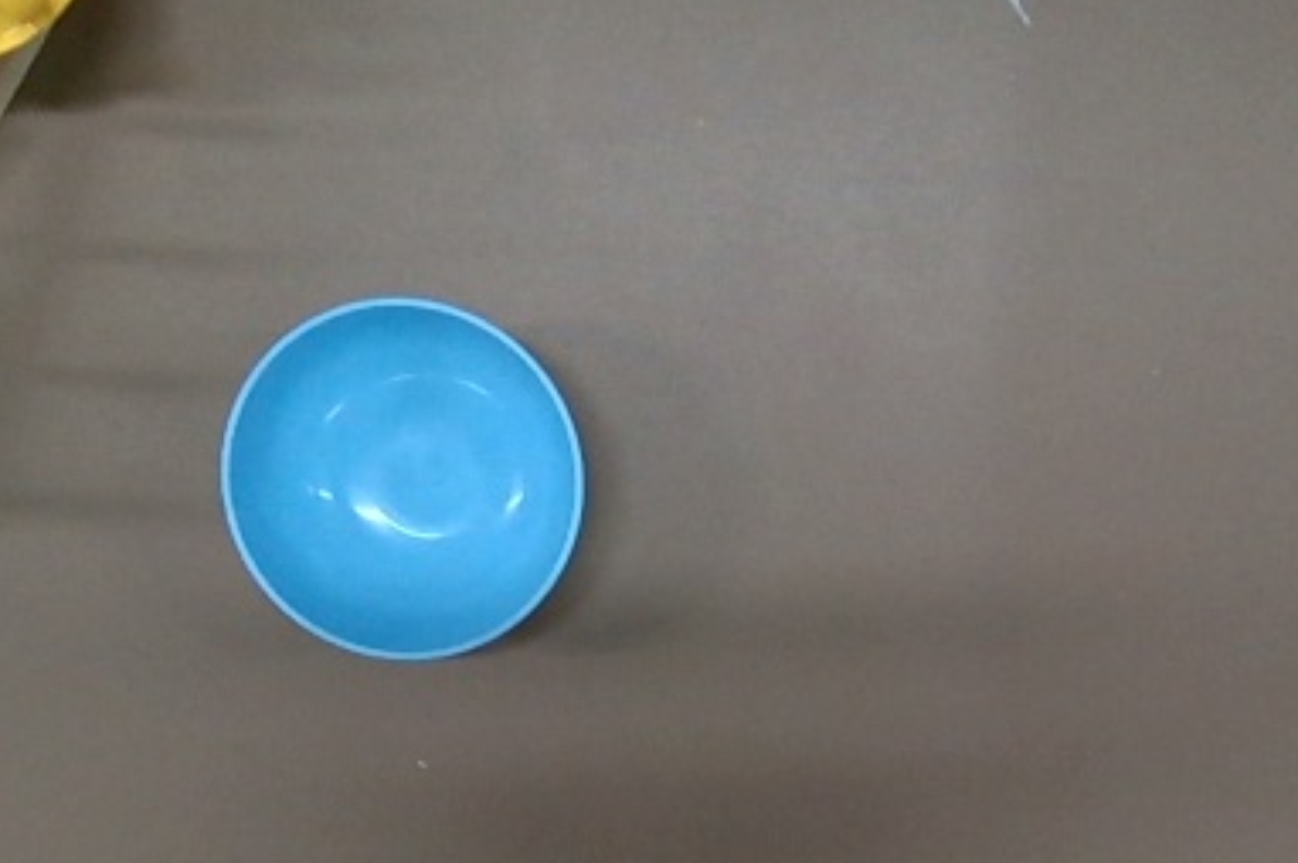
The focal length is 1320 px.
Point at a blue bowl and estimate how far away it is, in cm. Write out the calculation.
Location: (399, 453)
Endpoints: (222, 479), (582, 479)
Span in pixels = 582 - 222 = 360 px
True span ≈ 13.3 cm
Distance = focal length * true span / span in pixels = 1320 * 13.3 / 360 = 48.8 cm
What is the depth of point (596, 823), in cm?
56.6
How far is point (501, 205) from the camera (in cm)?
52.4
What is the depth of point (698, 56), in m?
0.514
